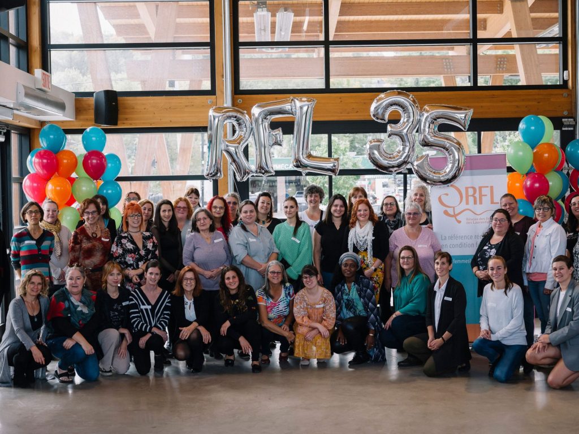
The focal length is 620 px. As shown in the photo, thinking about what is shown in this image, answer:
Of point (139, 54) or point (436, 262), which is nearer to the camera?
point (436, 262)

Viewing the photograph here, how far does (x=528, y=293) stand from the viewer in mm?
5496

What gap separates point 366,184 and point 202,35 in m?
3.16

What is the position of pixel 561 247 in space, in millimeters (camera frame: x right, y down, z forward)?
(2286, 259, 5184)

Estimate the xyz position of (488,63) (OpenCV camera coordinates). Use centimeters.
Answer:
(283, -219, 877)

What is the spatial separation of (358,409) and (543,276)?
2222 millimetres

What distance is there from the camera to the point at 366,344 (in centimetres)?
531

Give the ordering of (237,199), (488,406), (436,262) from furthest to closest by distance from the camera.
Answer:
(237,199) > (436,262) > (488,406)

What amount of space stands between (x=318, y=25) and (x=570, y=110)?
12.3 ft

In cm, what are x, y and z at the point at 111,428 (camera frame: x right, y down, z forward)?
(-112, 133, 388)

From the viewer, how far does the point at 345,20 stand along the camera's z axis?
29.0ft

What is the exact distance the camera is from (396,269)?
5.52 m

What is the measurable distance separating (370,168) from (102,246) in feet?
14.6

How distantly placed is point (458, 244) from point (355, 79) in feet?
12.6

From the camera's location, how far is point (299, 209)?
8.79 meters

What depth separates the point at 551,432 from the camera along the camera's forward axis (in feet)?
12.1

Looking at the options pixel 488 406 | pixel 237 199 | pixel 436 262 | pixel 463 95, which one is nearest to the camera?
pixel 488 406

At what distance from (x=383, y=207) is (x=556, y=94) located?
4.13 meters

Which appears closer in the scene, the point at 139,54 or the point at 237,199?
the point at 237,199

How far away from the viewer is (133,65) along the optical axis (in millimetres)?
8773

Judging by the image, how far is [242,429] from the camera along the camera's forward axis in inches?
151

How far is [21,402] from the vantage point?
14.4ft

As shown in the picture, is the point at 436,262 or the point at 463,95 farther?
the point at 463,95
